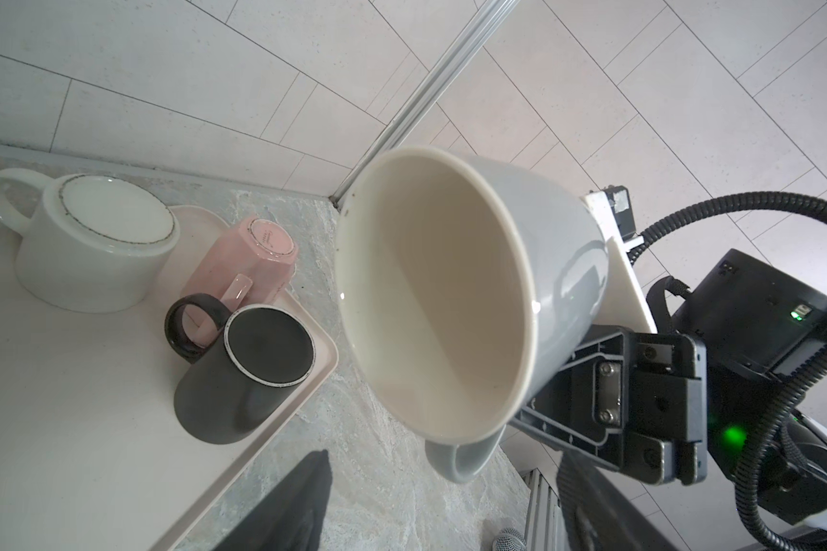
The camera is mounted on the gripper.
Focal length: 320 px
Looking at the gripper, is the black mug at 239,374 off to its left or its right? Left.
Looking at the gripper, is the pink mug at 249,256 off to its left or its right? Left.
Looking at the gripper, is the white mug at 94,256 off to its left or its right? Left.
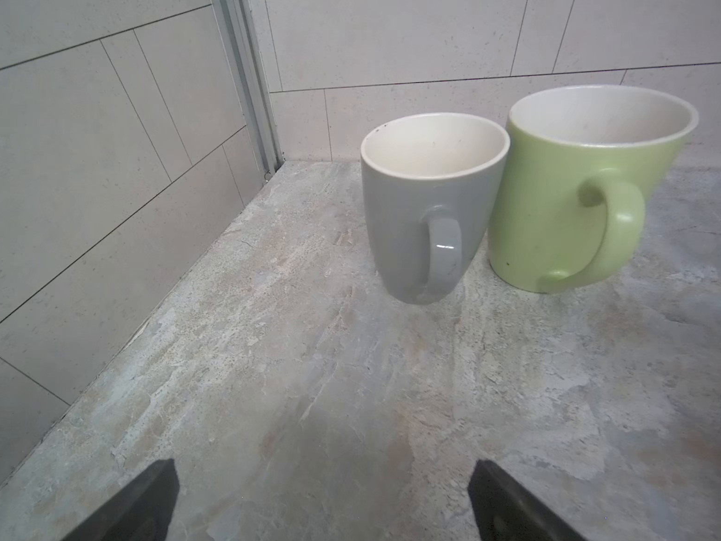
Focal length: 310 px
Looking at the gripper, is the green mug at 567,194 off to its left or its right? Right.
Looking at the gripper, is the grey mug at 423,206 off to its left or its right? Right.
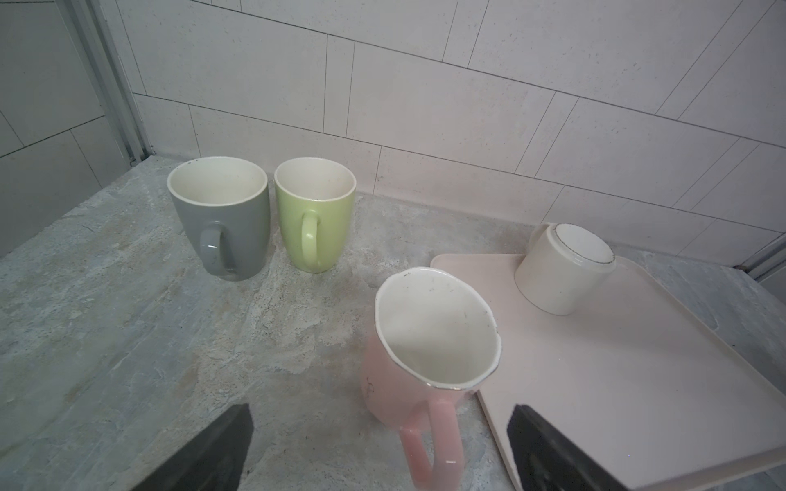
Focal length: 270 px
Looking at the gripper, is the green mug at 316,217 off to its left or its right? Left.
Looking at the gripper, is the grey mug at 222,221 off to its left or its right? Left.
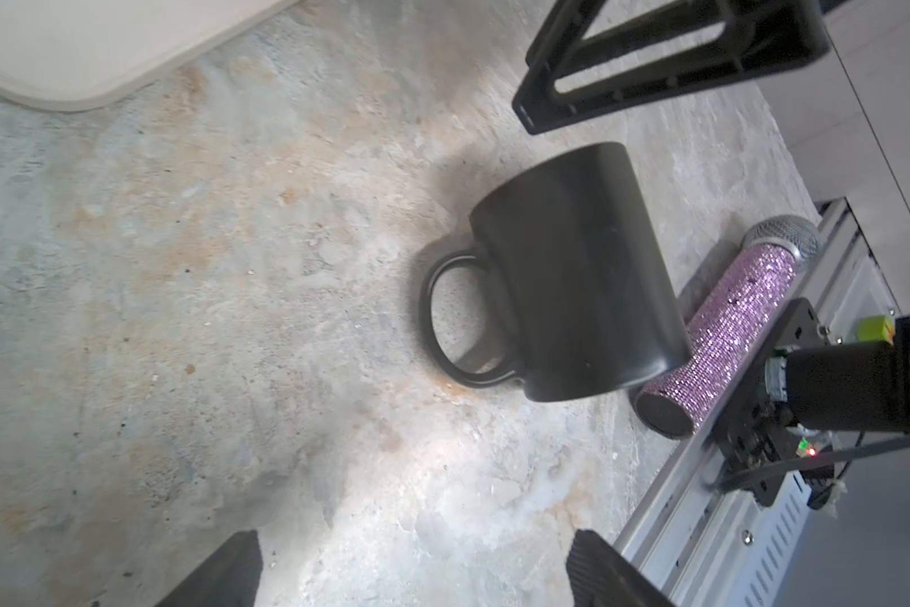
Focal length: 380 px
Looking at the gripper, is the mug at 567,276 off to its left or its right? Right.
